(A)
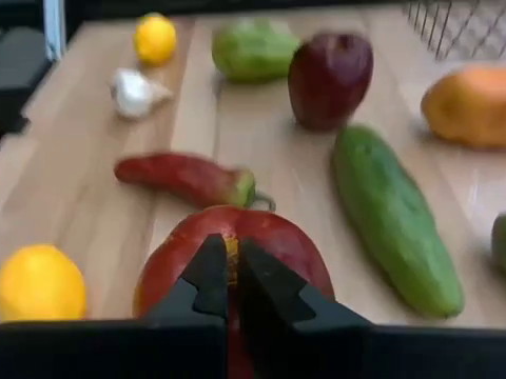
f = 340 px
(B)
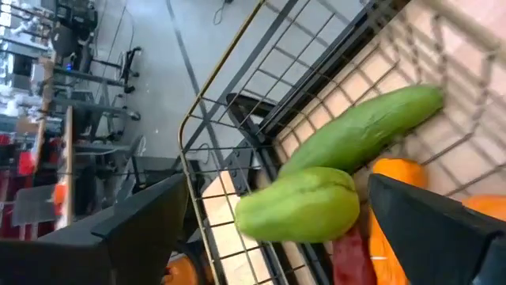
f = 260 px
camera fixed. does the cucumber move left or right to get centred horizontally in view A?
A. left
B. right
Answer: A
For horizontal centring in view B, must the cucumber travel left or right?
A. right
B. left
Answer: B
